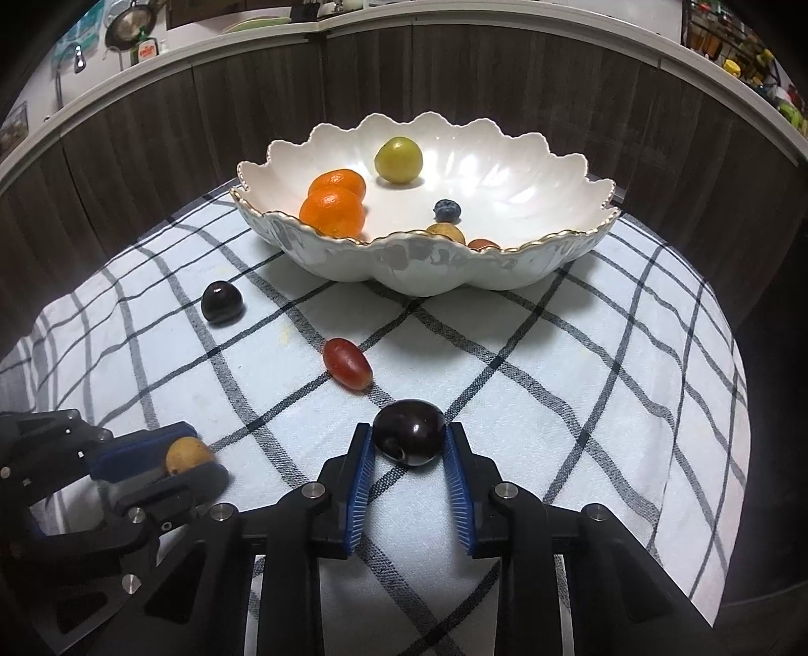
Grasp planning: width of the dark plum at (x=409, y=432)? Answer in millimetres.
Maybe 27 mm.

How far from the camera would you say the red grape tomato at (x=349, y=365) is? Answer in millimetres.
That's 140 mm.

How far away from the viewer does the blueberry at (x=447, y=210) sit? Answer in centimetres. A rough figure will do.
22 cm, roughly.

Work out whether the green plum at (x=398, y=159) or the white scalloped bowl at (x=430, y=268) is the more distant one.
Farther: the green plum

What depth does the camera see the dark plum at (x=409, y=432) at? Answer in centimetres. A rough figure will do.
Looks like 11 cm.

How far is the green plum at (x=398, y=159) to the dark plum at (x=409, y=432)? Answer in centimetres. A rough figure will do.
That's roughly 25 cm.

